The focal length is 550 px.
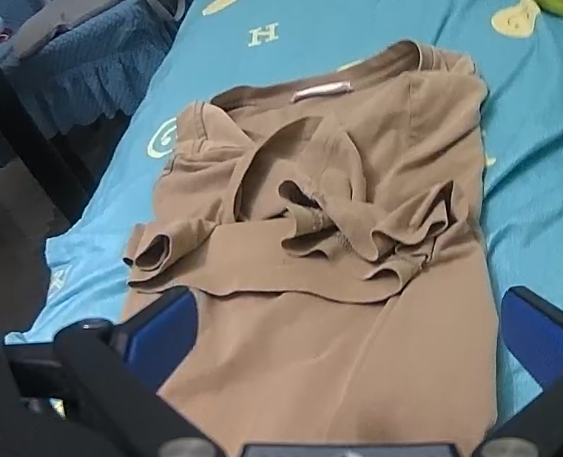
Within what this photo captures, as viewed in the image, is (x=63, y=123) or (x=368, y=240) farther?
(x=63, y=123)

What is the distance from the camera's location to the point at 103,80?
44.09 inches

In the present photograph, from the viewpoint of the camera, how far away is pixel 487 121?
417 millimetres

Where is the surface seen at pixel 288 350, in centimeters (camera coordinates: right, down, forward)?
(0.3, 6.9, 30.5)

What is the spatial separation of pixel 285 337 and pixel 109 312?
179 millimetres

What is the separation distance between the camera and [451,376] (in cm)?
24.7

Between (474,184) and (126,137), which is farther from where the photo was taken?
(126,137)

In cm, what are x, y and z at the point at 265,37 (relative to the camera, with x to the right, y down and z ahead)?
(-2.4, -24.6, 68.4)

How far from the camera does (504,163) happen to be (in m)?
0.365

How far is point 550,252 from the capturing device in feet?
1.023

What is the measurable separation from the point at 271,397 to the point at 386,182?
0.584ft

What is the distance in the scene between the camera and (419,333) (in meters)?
0.273

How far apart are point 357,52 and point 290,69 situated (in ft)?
0.256

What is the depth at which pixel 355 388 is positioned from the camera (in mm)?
257

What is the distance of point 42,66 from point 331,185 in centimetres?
93.7

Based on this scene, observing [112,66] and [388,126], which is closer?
[388,126]

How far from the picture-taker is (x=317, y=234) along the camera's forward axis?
338 millimetres
